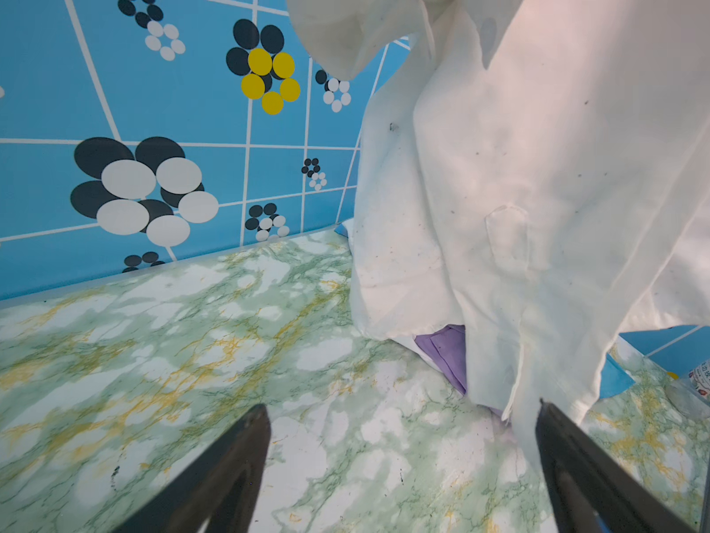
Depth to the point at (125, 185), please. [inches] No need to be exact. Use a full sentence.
In this image, the depth of the point at (125, 185) is roughly 18 in.

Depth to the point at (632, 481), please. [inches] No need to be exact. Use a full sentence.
In this image, the depth of the point at (632, 481) is roughly 2 in.

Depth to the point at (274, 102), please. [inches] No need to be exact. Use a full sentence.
In this image, the depth of the point at (274, 102) is roughly 19 in.

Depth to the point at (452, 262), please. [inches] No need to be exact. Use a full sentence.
In this image, the depth of the point at (452, 262) is roughly 10 in.

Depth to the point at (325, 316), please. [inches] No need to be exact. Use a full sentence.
In this image, the depth of the point at (325, 316) is roughly 20 in.

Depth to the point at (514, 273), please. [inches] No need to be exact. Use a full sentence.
In this image, the depth of the point at (514, 273) is roughly 10 in.

